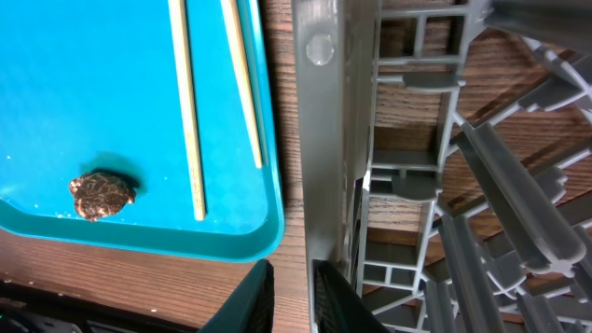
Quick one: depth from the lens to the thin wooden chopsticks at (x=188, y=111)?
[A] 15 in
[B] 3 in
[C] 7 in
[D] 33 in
[C]
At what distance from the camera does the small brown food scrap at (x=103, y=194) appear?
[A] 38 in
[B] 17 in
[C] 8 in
[C]
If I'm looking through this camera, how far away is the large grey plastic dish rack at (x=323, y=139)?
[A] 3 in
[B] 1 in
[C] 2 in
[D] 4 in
[A]
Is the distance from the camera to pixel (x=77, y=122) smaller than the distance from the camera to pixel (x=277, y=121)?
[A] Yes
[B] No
[B]
